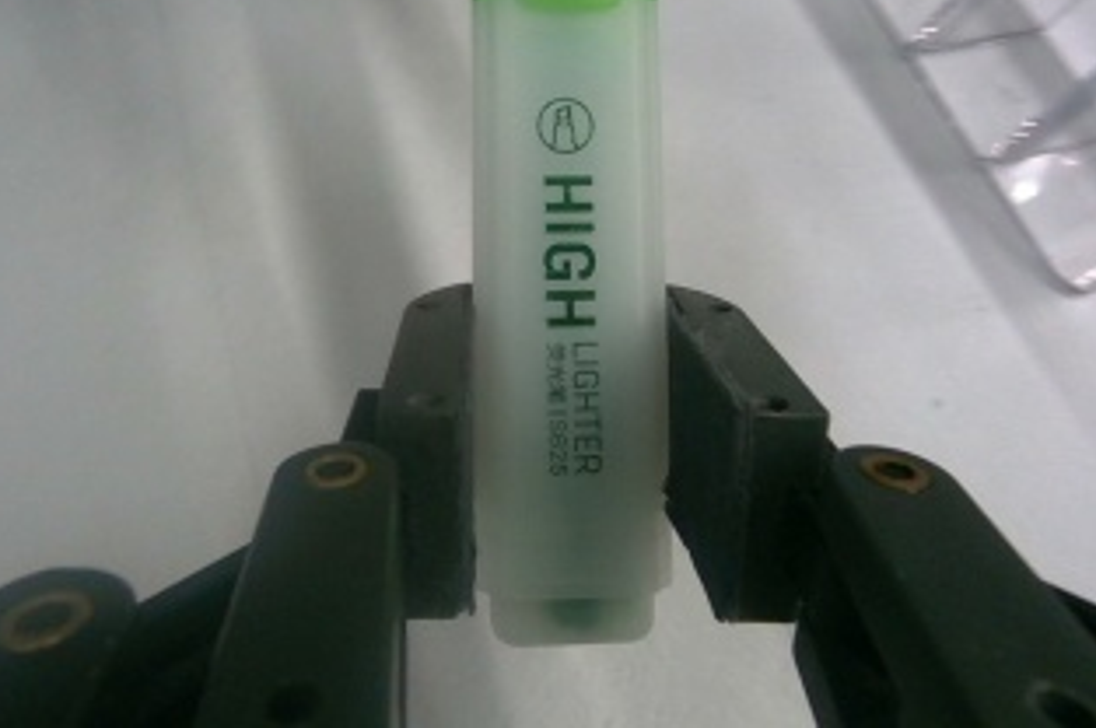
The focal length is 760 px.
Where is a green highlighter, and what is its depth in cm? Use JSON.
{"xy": [569, 278], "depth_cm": 8.0}
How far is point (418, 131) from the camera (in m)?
0.186
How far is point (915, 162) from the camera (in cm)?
21.2
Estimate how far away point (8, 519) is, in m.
0.136
